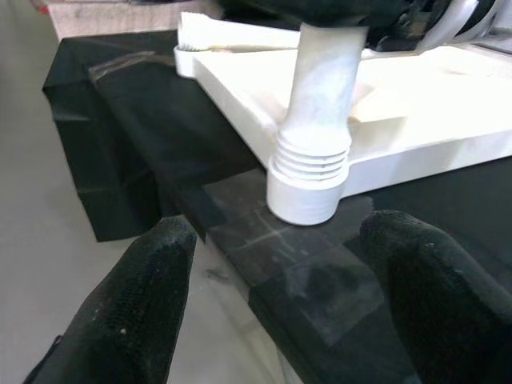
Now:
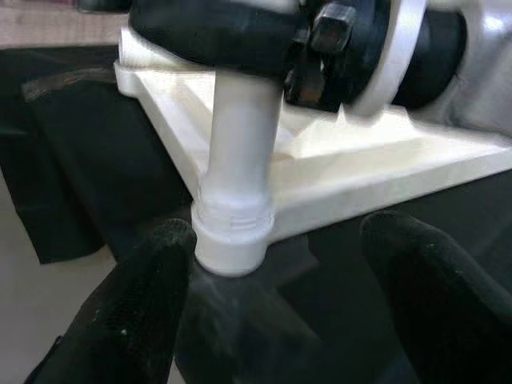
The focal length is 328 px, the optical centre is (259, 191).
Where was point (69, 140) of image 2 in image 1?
[139, 112]
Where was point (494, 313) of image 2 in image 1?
on the gripper
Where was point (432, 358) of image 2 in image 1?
on the gripper
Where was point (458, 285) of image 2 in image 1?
on the gripper
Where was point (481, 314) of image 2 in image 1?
on the gripper
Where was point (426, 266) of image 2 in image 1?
on the gripper
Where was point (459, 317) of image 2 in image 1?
on the gripper
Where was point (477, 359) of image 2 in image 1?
on the gripper
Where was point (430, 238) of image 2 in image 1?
on the gripper
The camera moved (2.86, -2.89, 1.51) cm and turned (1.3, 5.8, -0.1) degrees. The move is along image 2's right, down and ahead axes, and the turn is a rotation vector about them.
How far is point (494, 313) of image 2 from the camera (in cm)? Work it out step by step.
Same point in image 1: it moves with the camera, so can't triangulate
Depth by eye: about 5.8 cm
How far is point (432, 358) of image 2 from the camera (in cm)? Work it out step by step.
Same point in image 1: it moves with the camera, so can't triangulate
Depth by eye: about 6.8 cm
